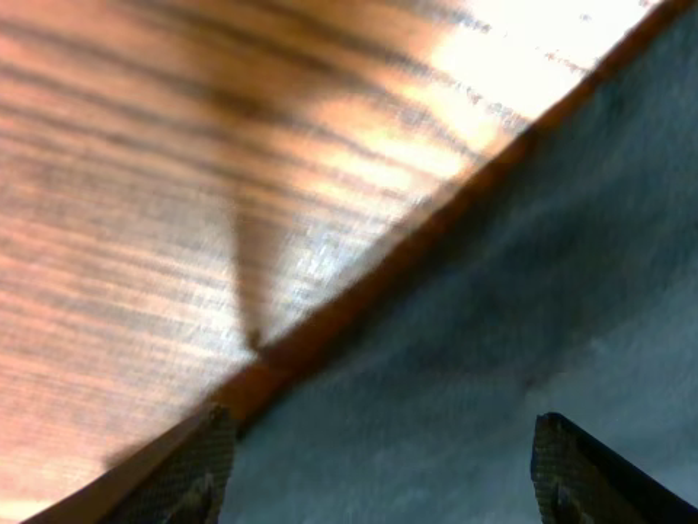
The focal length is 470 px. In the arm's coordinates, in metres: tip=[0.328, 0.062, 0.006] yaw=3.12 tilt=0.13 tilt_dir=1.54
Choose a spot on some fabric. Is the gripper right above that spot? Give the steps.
Fabric: at (626, 303)
Where the gripper would land: (382, 370)
Gap right in the picture ~ 0.050 m
Gap up in the picture ~ 0.020 m
Picture right, in the arm's axes = (cos(yaw), sin(yaw)) = (cos(3.12), sin(3.12)) = (-1.000, 0.022)
Picture up, in the arm's axes = (-sin(yaw), cos(yaw)) = (-0.022, -1.000)
Move = gap right * picture right + gap up * picture up = 0.050 * (-1.000, 0.022) + 0.020 * (-0.022, -1.000) = (-0.050, -0.019) m
New position = tip + move = (0.328, 0.062) + (-0.050, -0.019) = (0.278, 0.043) m
Length of the move = sqrt((-0.050)**2 + (-0.019)**2) = 0.053 m
Lined up (within 0.02 m)? 0.053 >= 0.02, so no
